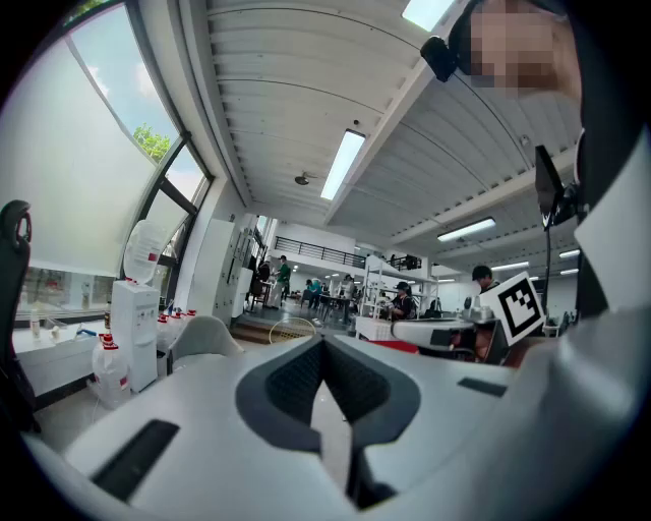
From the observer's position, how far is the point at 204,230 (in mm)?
1928

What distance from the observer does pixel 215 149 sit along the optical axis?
151.4cm

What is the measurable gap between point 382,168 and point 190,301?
330.9 cm

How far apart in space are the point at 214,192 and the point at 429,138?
10.079ft

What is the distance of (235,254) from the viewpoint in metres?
2.33

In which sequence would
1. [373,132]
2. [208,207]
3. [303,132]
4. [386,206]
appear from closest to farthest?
[373,132], [303,132], [208,207], [386,206]

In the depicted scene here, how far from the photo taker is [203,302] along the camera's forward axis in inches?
69.93

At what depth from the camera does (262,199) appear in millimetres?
3294

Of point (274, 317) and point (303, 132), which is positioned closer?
point (303, 132)

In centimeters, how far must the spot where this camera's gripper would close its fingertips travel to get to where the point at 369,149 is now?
189.9

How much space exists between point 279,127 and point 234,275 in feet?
7.64

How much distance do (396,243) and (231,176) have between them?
4062 mm

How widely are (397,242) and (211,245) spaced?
404.1 cm

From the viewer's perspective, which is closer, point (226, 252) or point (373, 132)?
point (373, 132)

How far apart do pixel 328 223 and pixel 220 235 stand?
2.38 m

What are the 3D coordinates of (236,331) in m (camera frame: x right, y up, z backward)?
(-1.622, -1.312, -2.454)

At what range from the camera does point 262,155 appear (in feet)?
6.44

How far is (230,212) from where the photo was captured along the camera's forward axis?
2614 millimetres

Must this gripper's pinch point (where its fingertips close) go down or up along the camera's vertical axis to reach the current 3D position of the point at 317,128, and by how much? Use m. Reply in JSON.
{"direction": "up", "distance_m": 1.585}

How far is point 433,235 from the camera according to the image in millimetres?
3347

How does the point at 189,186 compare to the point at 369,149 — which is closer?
the point at 369,149

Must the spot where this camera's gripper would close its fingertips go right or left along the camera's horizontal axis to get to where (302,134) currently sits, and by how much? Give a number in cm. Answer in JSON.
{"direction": "left", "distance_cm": 28.0}

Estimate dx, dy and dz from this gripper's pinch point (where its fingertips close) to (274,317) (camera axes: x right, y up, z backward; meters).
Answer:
(-1.264, -1.389, -3.472)

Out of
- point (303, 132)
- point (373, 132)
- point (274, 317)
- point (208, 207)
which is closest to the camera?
point (373, 132)

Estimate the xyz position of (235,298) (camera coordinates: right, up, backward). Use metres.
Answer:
(-1.710, -0.742, -2.662)

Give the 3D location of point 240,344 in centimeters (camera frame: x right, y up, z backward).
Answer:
(-140.7, -141.5, -219.5)

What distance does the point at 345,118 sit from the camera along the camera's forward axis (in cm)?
128.7
